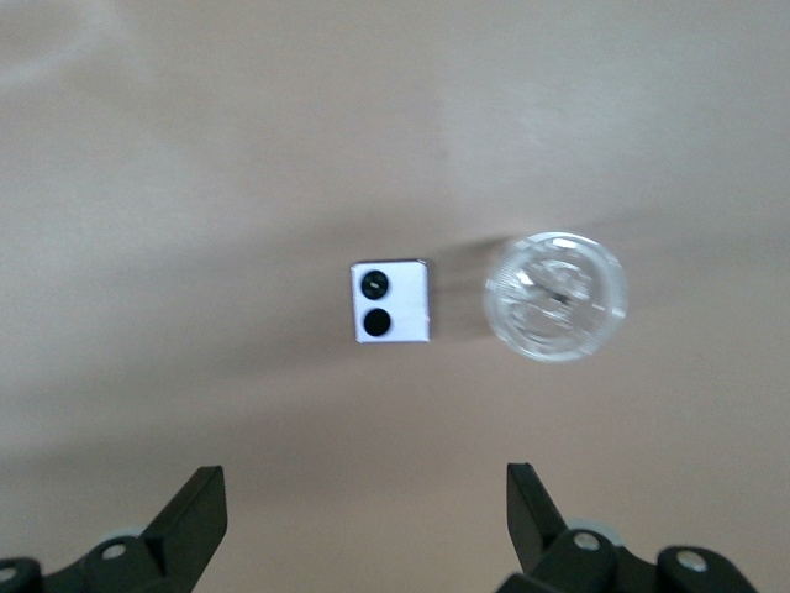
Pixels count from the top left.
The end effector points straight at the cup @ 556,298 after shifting 12.8 centimetres right and 3.8 centimetres up.
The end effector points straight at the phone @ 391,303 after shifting 0.8 centimetres right and 1.6 centimetres up.
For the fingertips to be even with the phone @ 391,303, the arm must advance 33.5 centimetres.
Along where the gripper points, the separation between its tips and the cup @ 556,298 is 18.9 centimetres.
